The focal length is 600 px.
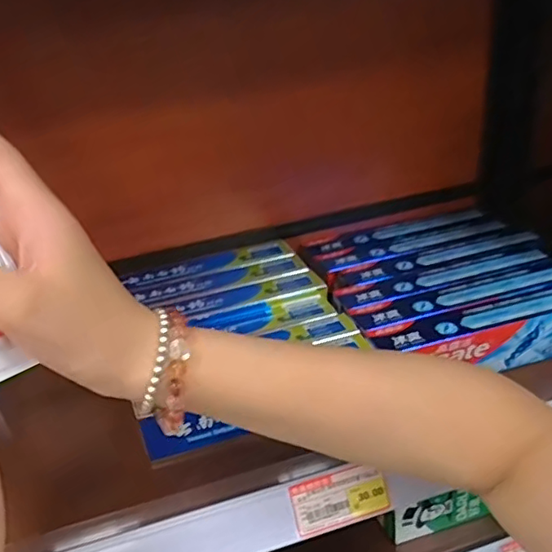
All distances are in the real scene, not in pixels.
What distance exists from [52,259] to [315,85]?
16.94 inches

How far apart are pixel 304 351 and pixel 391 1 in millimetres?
414

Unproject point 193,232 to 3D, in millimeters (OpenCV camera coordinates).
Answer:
(-87, -44, 637)

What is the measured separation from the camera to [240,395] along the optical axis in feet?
0.889

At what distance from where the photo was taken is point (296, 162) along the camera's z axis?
0.640m

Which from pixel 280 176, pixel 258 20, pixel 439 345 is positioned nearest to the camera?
pixel 439 345

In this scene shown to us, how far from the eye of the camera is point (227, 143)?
61.3 centimetres

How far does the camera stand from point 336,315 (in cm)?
50.4

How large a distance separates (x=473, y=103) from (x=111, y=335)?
1.692ft

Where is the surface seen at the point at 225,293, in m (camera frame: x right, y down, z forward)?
(-0.046, 0.017, 0.540)

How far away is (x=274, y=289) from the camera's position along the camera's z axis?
54.8cm

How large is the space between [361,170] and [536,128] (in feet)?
0.625

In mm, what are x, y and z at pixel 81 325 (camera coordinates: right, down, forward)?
(-79, 20, 239)

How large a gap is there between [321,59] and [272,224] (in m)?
0.168

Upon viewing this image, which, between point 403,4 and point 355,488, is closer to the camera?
point 355,488

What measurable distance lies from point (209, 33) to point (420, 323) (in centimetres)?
32.2

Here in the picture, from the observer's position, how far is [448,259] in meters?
0.584

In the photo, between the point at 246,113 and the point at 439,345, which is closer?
the point at 439,345

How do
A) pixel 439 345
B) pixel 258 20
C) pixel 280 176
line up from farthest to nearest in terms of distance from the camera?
pixel 280 176
pixel 258 20
pixel 439 345

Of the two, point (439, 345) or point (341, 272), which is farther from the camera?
point (341, 272)

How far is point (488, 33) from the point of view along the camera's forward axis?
0.603 metres

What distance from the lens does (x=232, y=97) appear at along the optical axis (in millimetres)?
598

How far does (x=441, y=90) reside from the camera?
63.0cm
